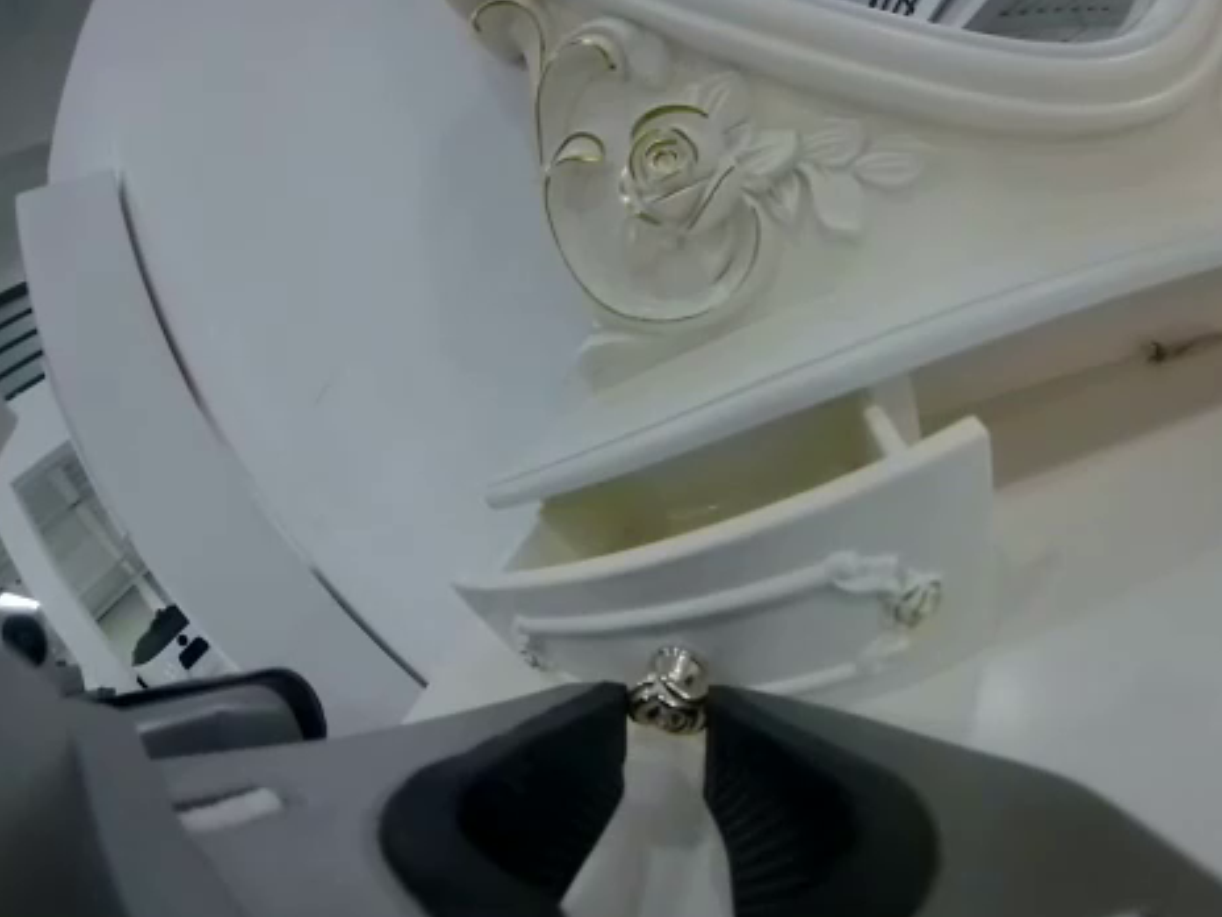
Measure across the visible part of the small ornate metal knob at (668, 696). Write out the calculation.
Physical size ≈ 2.0 cm
Edge pixels: (668, 646), (668, 731)
Size in the image = 731 - 646 = 85 px
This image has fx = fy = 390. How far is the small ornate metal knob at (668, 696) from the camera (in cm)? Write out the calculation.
Depth = focal length × physical size / size in the image = 390 × 2.0 / 85 = 9.2 cm
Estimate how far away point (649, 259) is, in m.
0.214
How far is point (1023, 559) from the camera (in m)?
0.120
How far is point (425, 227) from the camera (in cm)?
26.4
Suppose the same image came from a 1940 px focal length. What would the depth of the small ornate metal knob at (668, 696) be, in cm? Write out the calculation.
Depth = focal length × physical size / size in the image = 1940 × 2.0 / 85 = 45.6 cm
